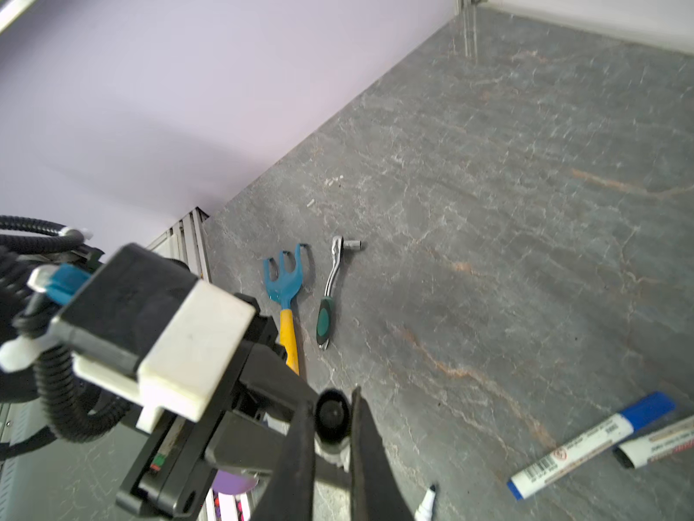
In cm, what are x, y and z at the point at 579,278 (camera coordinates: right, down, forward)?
(23.2, 1.6, 30.9)

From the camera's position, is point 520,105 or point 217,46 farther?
point 217,46

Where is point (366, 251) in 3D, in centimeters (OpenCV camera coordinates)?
(2.7, -1.3, 42.0)

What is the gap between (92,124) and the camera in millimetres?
462

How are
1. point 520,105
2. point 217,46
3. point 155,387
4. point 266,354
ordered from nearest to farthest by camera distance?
point 155,387 → point 266,354 → point 520,105 → point 217,46

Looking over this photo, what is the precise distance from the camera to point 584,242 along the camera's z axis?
32.1cm

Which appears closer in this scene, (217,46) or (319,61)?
(217,46)

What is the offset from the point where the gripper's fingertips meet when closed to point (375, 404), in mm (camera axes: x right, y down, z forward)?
(37, 100, 233)

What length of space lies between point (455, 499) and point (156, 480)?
0.256m

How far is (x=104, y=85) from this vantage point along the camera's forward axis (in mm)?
439

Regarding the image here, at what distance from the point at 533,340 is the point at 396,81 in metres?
0.489

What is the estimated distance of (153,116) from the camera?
494mm

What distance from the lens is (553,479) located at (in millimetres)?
246

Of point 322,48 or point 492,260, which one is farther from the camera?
point 322,48

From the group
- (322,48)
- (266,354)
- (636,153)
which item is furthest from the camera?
(322,48)

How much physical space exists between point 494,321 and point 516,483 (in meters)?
0.131

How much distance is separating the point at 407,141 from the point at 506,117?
14.1cm

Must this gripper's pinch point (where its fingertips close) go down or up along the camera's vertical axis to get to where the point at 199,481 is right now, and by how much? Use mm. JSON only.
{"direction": "down", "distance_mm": 45}

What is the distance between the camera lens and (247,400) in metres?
0.149

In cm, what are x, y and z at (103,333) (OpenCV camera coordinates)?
(-6.4, 1.8, 7.3)

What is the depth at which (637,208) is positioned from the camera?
316mm

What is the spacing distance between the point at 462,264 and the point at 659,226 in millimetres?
179

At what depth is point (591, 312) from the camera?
0.293 m

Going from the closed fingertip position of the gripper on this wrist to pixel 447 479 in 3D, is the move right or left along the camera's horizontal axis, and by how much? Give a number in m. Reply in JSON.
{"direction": "right", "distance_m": 0.097}

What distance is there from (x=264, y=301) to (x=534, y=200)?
38.4cm

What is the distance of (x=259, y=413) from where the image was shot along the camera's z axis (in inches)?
6.15

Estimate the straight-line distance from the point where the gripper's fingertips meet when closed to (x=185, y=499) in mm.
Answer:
80
